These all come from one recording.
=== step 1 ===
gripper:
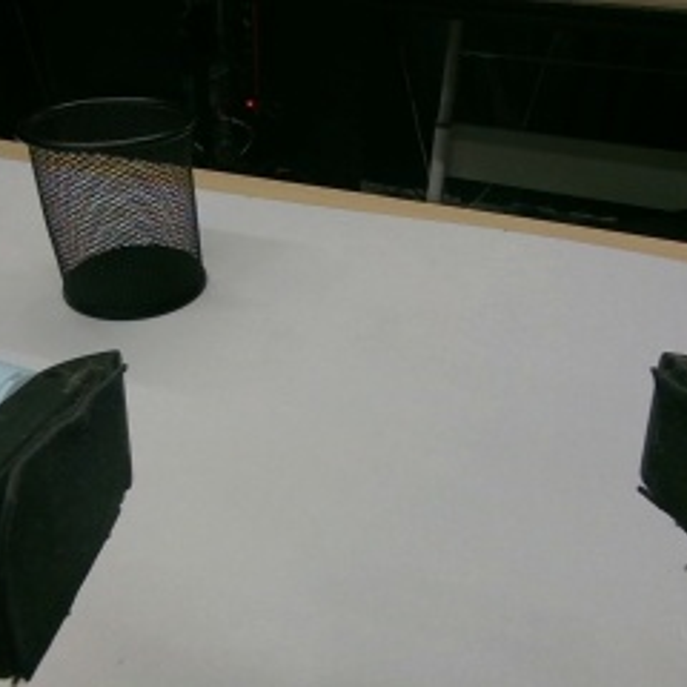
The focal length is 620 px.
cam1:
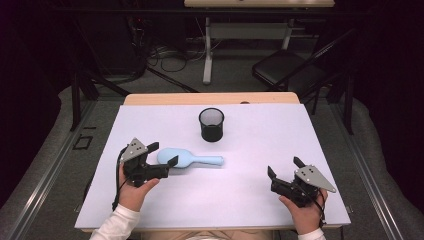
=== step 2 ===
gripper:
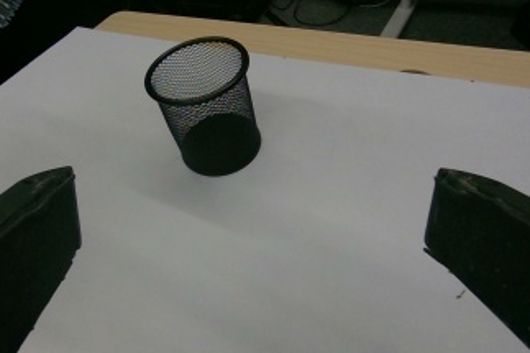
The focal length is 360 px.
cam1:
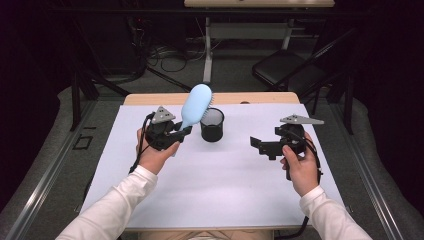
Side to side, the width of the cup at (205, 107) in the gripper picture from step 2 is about 7.6 cm.
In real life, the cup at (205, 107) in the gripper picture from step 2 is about 12.6 cm long.
